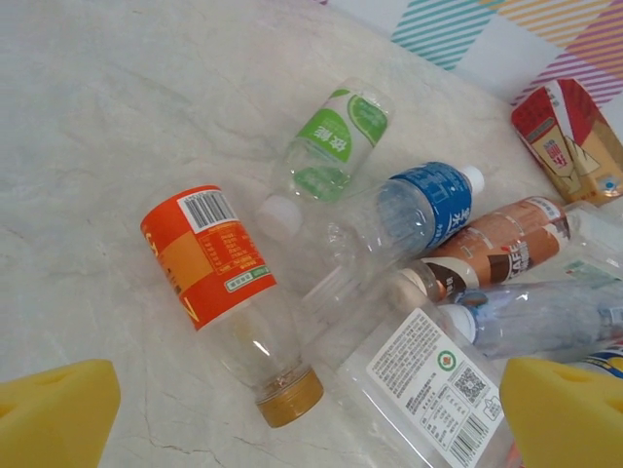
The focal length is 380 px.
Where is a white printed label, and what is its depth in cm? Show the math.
Pixel: (426, 375)
Edges: (389, 339), (488, 441)
Size in pixels = sqrt((488 - 389)**2 + (441 - 339)**2) = 142 px
True size ~ 8.4 cm
Distance = focal length * true size / size in pixels = 380 * 8.4 / 142 = 22.5 cm
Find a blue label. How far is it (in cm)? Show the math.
Pixel: (442, 184)
Edges: (421, 165), (456, 231)
Size in pixels = sqrt((456 - 421)**2 + (231 - 165)**2) = 75 px
True size ~ 6.0 cm
Distance = focal length * true size / size in pixels = 380 * 6.0 / 75 = 30.4 cm
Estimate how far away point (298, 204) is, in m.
0.280
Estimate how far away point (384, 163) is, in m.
0.377
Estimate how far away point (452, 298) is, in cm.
29.3
